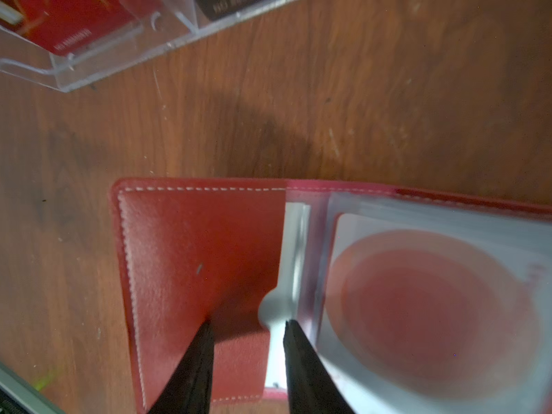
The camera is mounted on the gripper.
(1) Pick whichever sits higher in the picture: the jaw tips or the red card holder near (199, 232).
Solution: The red card holder near (199, 232) is higher in the picture.
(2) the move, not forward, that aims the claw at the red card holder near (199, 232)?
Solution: The move is 1.7 centimetres left and 4.0 centimetres up.
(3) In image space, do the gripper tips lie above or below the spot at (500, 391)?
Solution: In the image, the gripper tips are above the spot at (500, 391).
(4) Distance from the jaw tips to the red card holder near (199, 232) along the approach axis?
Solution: 1.0 centimetres more.
